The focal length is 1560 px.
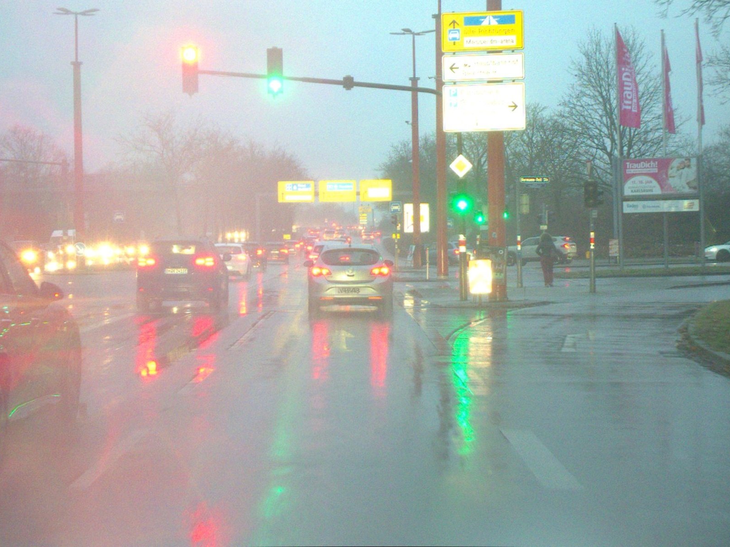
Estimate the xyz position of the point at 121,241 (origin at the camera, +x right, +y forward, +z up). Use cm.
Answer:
(-1120, 7181, 147)

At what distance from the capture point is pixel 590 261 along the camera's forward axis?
37809mm

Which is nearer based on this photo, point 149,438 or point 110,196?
point 149,438

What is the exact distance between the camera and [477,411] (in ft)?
131

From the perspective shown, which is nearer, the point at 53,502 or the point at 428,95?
the point at 53,502

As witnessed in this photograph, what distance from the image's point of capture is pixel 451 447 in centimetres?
3608

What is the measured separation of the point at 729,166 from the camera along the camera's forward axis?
64.7 feet

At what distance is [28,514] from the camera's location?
8649mm

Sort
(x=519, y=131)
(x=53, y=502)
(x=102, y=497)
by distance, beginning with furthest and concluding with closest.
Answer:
(x=519, y=131), (x=102, y=497), (x=53, y=502)

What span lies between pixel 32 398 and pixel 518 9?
98.7ft

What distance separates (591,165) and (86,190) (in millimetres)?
38388

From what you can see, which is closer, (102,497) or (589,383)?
(102,497)

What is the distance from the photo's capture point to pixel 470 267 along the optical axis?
3626 centimetres

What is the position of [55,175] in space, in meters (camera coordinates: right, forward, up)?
(-14.09, 71.26, 4.43)

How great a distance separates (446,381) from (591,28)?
9.11 m

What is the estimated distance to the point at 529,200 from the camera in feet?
124

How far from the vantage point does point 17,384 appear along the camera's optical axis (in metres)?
8.74

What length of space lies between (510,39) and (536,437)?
956 centimetres

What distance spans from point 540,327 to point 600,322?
1.43m

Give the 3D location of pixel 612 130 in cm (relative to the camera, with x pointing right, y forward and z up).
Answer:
(595, 3762, 343)

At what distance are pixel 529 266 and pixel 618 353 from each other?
11.2 ft

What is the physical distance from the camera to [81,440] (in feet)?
38.5

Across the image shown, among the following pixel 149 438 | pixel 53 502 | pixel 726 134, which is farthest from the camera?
pixel 726 134
